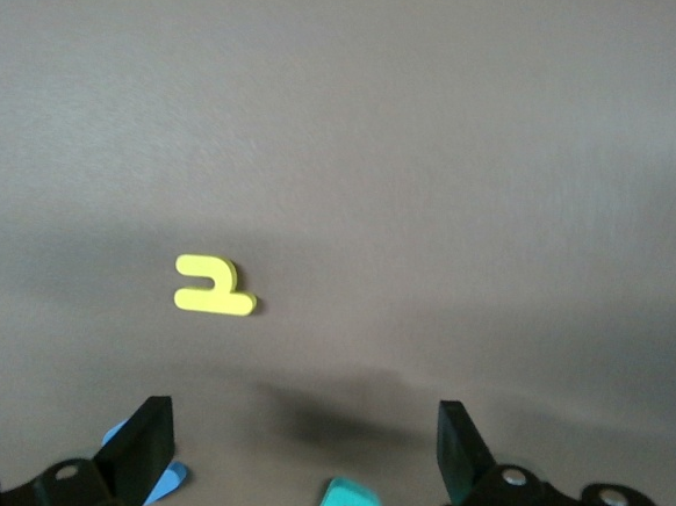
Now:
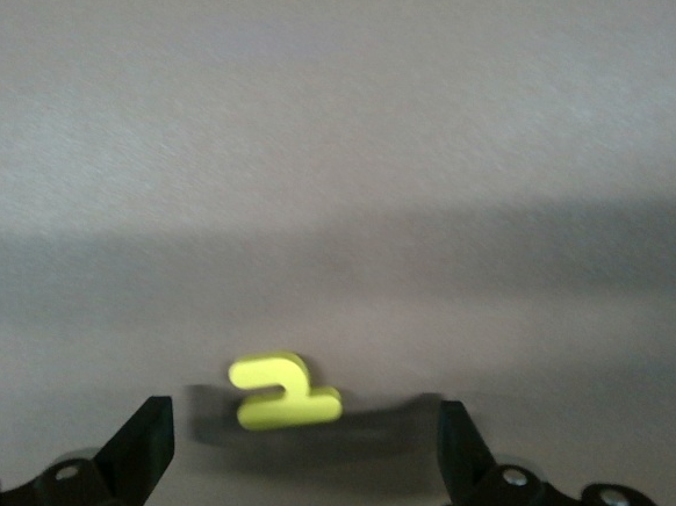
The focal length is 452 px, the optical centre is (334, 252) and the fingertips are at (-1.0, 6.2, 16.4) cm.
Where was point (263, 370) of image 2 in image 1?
[201, 264]
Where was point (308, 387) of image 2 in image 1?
[233, 286]
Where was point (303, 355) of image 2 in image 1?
[237, 264]
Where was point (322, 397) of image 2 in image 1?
[241, 296]
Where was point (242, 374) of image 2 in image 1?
[185, 263]
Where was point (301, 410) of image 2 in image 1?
[222, 301]
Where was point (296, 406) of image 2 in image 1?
[219, 298]
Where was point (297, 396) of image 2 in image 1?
[222, 290]
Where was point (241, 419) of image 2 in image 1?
[175, 298]
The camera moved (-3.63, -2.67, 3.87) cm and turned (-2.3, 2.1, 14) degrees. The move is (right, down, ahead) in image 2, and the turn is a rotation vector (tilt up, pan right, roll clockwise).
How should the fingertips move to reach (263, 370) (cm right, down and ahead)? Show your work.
Same point in image 1: (201, 264)
Lens distortion: small
Without the rotation = (201, 264) rotated by (2.3, -2.1, -14) degrees = (188, 280)
Disparity in y = 280 - 370 = -90 px
Pixels from centre = 280 - 252 = 28 px
Depth = (focal length * move down - pixels from centre * move ahead) / disparity = (452 * (-2.67) - 28 * 3.87) / (-90) = (-1206.84 - 108.36) / (-90) = -1315.2 / (-90) = 14.6 cm
Right of the camera = (x - centre x) * depth / focal length = (263 - 334) * 14.6 / 452 = -2.3 cm
Down from the camera = (y - centre y) * depth / focal length = (370 - 252) * 14.6 / 452 = 3.8 cm
From the fingertips = (right, down, depth) - fingertips = (-2.3, 3.8, 14.6) - (-1.0, 6.2, 16.4) = (-1.3, -2.4, -1.8) cm
Between the fingers? no
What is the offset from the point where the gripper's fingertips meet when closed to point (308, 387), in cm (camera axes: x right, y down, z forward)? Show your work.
Same point in image 1: (233, 286)
Lens distortion: small
Without the rotation = (233, 286) rotated by (2.3, -2.1, -14) degrees = (225, 294)
Disparity in y = 294 - 387 = -93 px
Pixels from centre = 294 - 252 = 42 px
Depth = (focal length * move down - pixels from centre * move ahead) / disparity = (452 * (-2.67) - 42 * 3.87) / (-93) = (-1206.84 - 162.54) / (-93) = -1369.38 / (-93) = 14.7 cm
Right of the camera = (x - centre x) * depth / focal length = (308 - 334) * 14.7 / 452 = -0.8 cm
Down from the camera = (y - centre y) * depth / focal length = (387 - 252) * 14.7 / 452 = 4.4 cm
From the fingertips = (right, down, depth) - fingertips = (-0.8, 4.4, 14.7) - (-1.0, 6.2, 16.4) = (0.2, -1.8, -1.7) cm
Between the fingers? no
